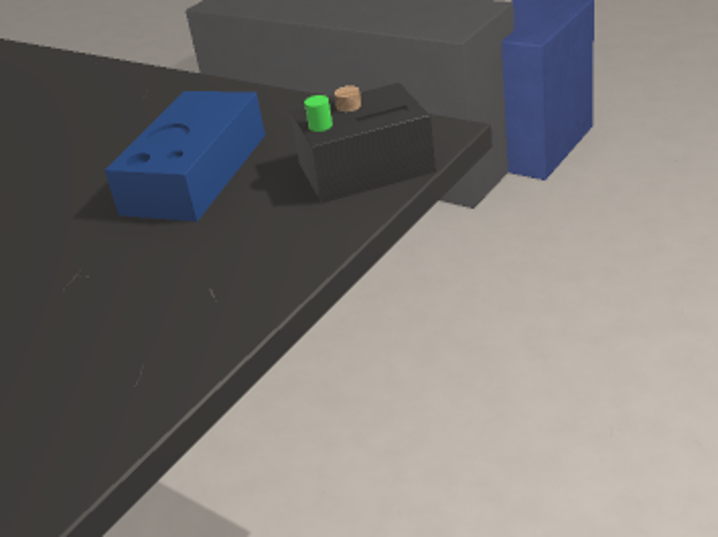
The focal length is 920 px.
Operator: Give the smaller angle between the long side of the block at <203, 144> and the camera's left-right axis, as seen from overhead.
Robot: 72 degrees.
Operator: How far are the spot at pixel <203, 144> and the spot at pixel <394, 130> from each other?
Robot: 19.0cm.
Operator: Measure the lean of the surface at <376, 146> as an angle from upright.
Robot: 0 degrees.
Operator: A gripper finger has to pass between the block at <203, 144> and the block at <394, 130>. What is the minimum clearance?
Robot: 6.4cm.
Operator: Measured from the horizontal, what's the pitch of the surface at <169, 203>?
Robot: 90 degrees.
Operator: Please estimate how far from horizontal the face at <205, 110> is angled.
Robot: 0 degrees.
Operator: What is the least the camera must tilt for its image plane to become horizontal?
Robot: 54 degrees.
